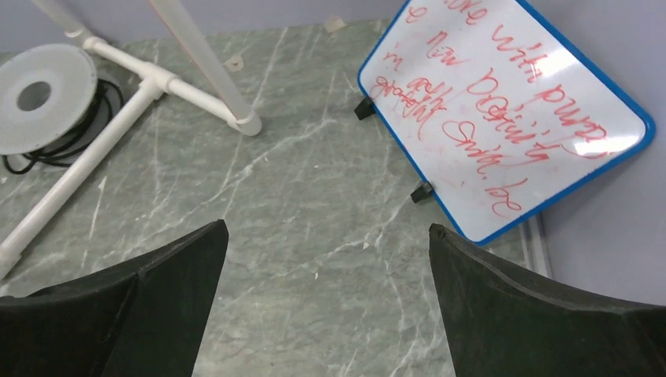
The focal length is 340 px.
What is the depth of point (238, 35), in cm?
60.2
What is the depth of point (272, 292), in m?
0.438
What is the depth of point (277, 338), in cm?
41.7
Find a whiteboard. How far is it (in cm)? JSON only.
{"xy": [503, 117], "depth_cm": 36.4}
